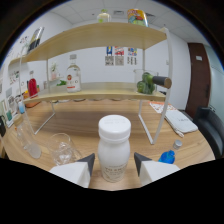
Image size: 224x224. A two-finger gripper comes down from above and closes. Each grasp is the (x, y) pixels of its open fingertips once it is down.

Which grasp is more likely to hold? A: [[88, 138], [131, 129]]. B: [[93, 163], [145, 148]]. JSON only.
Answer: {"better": "A", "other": "slips"}

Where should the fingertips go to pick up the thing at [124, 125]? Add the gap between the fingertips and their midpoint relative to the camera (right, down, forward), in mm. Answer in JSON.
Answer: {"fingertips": [[91, 142], [136, 142]], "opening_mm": 61, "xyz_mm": [3, 40, 111]}

